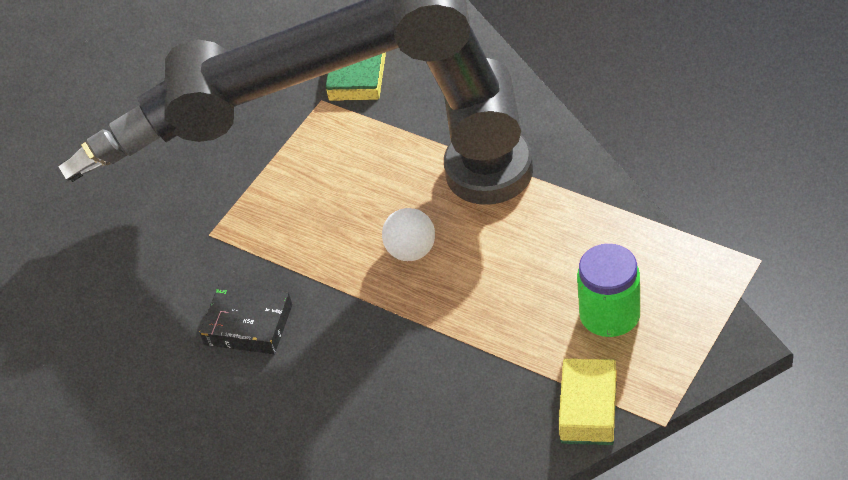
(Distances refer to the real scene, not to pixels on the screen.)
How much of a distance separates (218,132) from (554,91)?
4.220ft

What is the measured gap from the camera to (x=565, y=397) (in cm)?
182.0

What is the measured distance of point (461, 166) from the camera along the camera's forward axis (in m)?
2.067

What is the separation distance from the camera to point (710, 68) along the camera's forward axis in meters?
3.179

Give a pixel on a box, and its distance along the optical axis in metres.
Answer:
[246, 319], 1.959 metres

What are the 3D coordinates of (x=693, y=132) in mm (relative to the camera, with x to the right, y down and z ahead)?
(516, -206, 3076)

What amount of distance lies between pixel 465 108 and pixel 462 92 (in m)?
0.029

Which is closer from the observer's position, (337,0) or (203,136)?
(203,136)

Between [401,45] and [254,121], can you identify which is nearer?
[401,45]

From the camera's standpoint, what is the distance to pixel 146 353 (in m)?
1.978

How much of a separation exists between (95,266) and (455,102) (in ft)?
1.706

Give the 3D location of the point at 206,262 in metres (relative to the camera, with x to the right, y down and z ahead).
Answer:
(-0.279, 0.029, 2.061)

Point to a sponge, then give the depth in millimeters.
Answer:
[588,401], 1813 millimeters

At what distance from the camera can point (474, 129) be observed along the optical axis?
196.8 centimetres

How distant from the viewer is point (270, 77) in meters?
1.948

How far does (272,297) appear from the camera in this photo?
197.7 cm

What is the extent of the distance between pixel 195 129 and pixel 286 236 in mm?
183

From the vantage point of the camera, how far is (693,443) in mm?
2638

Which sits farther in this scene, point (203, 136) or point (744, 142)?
point (744, 142)
